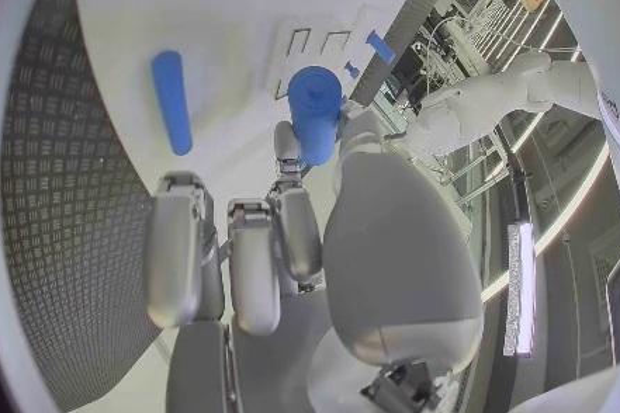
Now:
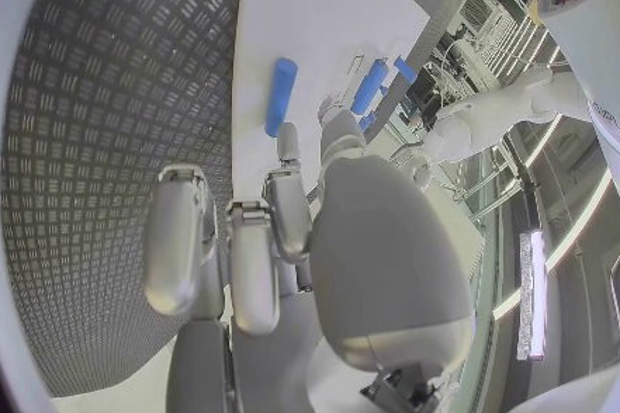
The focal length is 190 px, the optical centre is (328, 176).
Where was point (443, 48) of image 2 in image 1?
[430, 27]
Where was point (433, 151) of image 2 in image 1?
[417, 145]
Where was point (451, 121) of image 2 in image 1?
[438, 110]
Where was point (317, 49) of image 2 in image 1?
[235, 29]
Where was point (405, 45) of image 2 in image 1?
[383, 19]
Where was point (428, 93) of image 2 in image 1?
[415, 74]
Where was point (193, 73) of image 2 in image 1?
[59, 110]
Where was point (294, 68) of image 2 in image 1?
[181, 66]
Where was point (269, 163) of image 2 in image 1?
[206, 174]
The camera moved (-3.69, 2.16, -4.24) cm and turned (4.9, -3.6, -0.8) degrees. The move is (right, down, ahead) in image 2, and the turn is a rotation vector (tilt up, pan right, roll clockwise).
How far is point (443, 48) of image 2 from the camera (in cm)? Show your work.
Same point in image 1: (430, 27)
Lens distortion: too large to triangulate
Estimated depth ≈ 66.5 cm
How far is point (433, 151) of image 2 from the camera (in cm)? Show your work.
Same point in image 1: (417, 145)
Lens distortion: too large to triangulate
Estimated depth ≈ 41.1 cm
